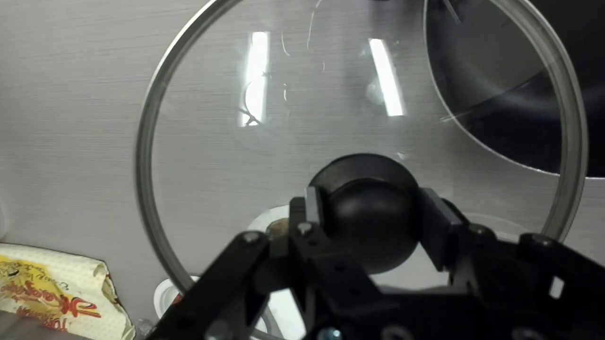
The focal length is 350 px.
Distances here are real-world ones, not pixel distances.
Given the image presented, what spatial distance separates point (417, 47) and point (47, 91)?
0.49m

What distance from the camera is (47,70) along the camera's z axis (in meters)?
0.47

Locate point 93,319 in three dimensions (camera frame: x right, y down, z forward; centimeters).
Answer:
(-44.9, 32.3, 74.9)

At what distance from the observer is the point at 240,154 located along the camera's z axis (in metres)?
0.46

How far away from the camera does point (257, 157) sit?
1.494ft

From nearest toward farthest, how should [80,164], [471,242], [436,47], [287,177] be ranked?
1. [471,242]
2. [436,47]
3. [287,177]
4. [80,164]

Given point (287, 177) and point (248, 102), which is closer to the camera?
point (248, 102)

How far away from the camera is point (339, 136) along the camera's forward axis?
410mm

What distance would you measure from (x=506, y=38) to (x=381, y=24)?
4.38 inches

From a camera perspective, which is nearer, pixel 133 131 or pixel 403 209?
pixel 403 209

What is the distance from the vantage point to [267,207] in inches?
19.52

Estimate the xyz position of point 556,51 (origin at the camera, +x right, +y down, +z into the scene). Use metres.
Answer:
(0.133, -0.062, 0.181)

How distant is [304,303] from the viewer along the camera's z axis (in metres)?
0.12

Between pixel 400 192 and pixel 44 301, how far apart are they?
91.1 centimetres

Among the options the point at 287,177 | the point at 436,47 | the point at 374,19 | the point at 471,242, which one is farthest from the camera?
the point at 287,177

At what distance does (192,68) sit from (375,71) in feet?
0.70

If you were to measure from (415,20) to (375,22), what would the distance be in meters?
0.04

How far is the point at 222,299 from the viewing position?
90 millimetres

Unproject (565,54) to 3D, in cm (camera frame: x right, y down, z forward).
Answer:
(13.8, -6.1, 18.2)

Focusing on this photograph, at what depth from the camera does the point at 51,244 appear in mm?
693

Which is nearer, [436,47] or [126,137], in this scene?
[436,47]

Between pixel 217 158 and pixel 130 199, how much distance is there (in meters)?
0.20

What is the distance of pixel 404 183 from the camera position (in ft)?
0.52
